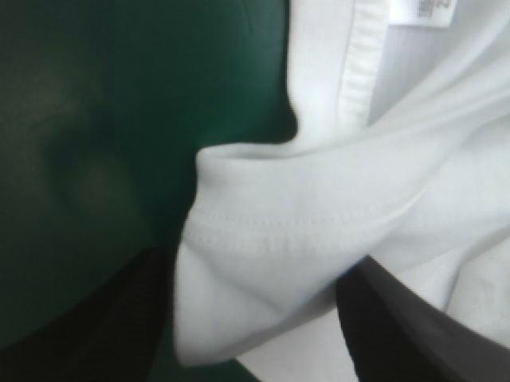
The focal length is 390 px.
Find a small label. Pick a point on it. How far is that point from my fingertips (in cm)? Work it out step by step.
Where the fingertips would meet: pixel (257, 274), depth: about 12.0 cm
Small label: pixel (406, 15), depth: about 9.8 cm
Ahead = object depth - fingertip depth = 9.8 - 12.0 = -2.2 cm
Right of the fingertips: about 3.7 cm
Down from the fingertips: about -7.0 cm
Total distance = sqrt(ahead^2 + right^2 + down^2) = sqrt((-2.2)^2 + 3.7^2 + (-7.0)^2) = 8.2 cm
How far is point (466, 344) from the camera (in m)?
0.070
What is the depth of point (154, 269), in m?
0.104
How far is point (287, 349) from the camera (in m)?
0.144
